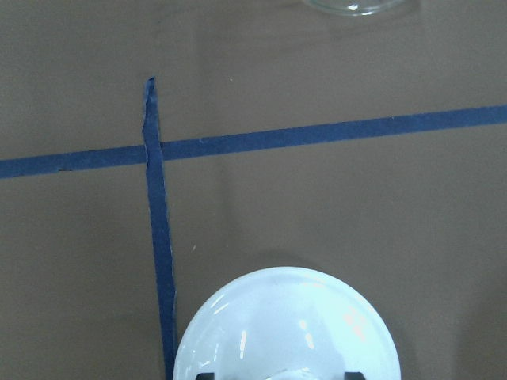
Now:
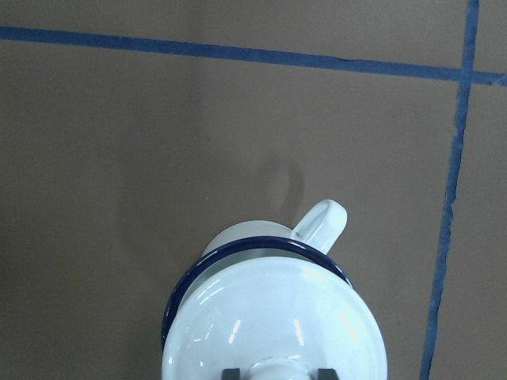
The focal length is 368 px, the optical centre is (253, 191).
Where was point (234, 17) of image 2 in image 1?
out of view
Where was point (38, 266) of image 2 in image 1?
out of view
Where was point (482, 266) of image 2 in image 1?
out of view
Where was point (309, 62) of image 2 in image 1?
out of view
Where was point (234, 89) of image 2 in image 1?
out of view
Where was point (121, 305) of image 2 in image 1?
out of view
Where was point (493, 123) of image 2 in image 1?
out of view
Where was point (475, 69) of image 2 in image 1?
out of view
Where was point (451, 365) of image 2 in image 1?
out of view
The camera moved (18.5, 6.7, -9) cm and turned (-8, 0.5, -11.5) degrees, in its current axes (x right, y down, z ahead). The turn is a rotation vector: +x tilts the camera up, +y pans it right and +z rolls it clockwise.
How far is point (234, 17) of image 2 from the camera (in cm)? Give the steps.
In image 1: out of view, so can't triangulate
Depth ≈ 28.0 cm
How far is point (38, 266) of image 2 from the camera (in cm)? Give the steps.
In image 1: out of view, so can't triangulate
Depth ≈ 29.4 cm
